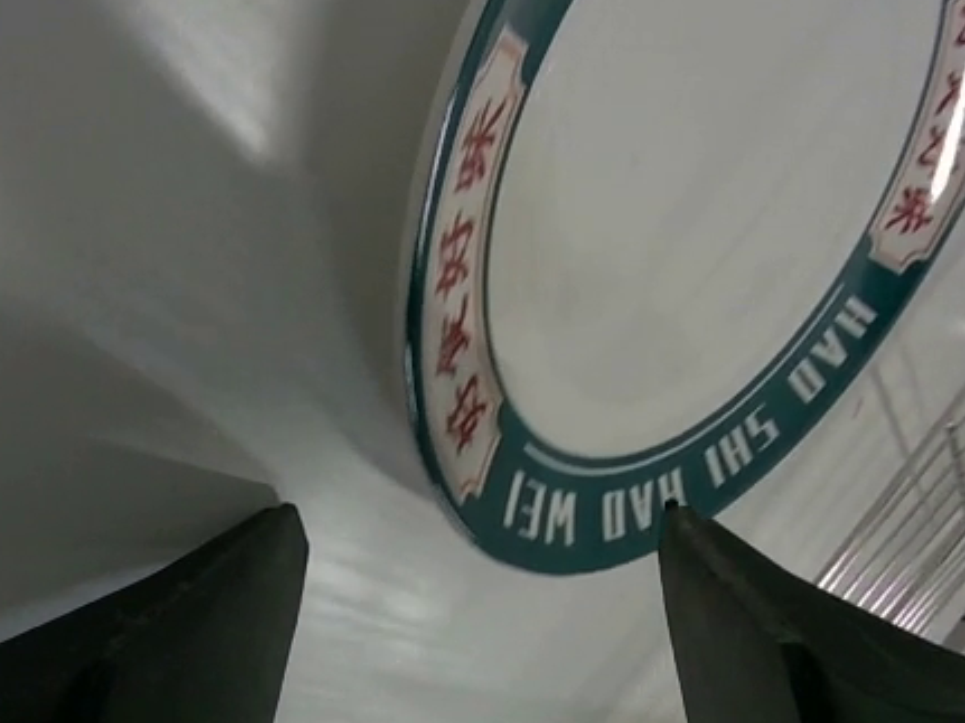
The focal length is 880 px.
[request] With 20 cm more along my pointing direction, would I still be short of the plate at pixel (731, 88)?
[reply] no
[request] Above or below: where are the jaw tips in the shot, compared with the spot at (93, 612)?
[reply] above
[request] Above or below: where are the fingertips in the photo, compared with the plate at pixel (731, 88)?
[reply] below
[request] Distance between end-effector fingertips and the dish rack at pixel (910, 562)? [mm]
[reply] 420 mm
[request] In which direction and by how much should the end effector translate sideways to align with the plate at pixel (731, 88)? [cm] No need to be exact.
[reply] right by 5 cm
